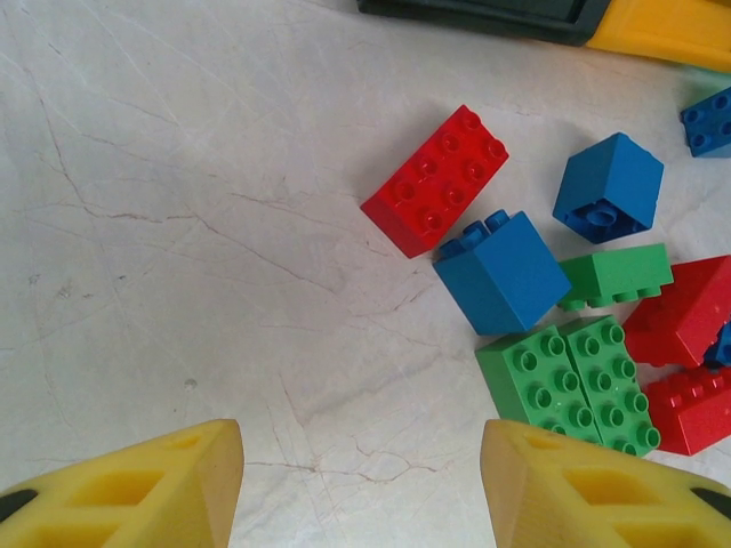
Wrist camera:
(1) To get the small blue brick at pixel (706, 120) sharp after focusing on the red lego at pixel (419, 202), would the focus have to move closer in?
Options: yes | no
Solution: no
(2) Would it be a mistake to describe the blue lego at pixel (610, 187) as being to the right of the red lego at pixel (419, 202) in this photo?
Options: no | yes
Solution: no
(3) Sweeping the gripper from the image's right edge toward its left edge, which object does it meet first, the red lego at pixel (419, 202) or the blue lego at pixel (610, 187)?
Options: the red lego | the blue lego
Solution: the blue lego
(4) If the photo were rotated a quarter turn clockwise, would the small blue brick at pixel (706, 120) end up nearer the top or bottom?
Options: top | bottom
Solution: bottom
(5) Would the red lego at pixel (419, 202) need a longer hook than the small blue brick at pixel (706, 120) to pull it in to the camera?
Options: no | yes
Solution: no
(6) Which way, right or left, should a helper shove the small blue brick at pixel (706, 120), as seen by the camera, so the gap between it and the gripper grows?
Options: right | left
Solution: right
